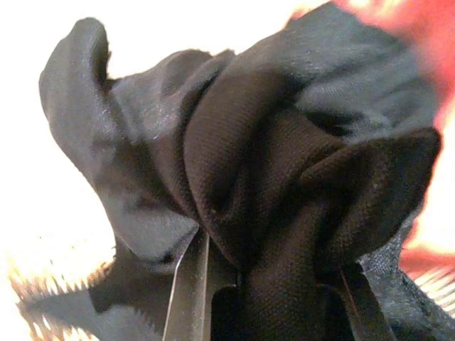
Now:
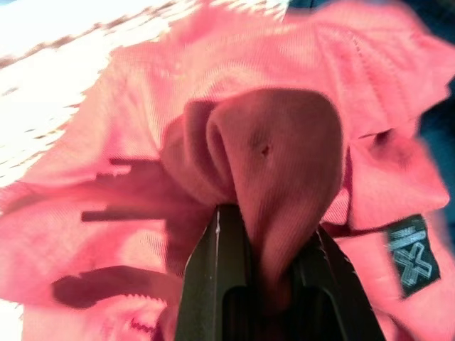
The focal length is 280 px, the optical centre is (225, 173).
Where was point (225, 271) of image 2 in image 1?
on the gripper
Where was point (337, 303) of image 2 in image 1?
on the gripper
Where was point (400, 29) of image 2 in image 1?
out of view
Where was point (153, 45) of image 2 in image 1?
out of view
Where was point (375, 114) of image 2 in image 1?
out of view
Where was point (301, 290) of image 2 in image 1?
on the gripper
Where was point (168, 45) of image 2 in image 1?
out of view
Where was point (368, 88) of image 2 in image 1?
out of view
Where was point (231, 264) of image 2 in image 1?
on the gripper
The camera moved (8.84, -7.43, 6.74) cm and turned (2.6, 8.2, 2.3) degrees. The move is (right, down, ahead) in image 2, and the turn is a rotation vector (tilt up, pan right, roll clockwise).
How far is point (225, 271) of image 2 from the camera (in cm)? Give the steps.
In image 1: it moves with the camera, so can't triangulate
Depth ≈ 7.1 cm
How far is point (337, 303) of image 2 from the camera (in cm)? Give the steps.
In image 1: it moves with the camera, so can't triangulate
Depth ≈ 6.7 cm
